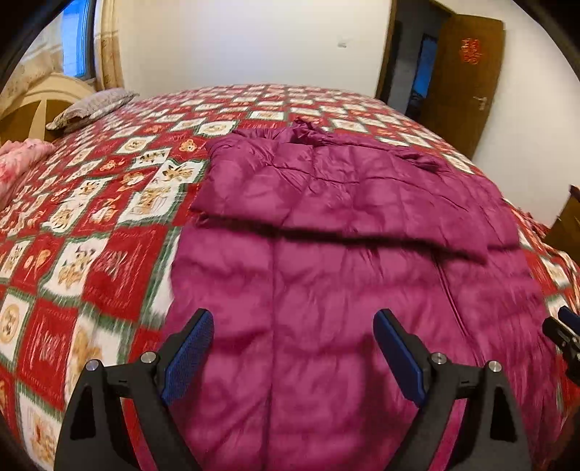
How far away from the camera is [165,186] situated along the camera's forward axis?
0.798 ft

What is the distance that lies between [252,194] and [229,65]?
2.10 metres

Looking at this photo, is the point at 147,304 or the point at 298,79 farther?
the point at 298,79

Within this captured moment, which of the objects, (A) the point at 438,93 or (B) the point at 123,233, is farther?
(A) the point at 438,93

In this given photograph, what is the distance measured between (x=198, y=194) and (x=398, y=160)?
8.66 inches

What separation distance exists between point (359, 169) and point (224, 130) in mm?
305

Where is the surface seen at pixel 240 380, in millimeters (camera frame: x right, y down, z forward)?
(-28, 71, 104)

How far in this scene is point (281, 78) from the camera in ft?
5.32

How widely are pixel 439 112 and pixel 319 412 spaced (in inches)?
112.96

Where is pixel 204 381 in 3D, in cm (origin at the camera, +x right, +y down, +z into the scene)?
(-4.7, 7.2, 10.1)

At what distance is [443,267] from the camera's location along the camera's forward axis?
6.32 inches

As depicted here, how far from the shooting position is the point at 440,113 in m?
1.76

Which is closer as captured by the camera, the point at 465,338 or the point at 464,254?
the point at 465,338

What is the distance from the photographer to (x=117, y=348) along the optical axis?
11.1cm

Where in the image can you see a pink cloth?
(18, 163)

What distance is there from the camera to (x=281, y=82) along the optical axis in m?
1.65

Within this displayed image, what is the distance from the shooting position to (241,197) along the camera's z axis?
0.549ft

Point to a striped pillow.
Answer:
(90,108)

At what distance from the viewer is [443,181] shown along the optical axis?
238 millimetres
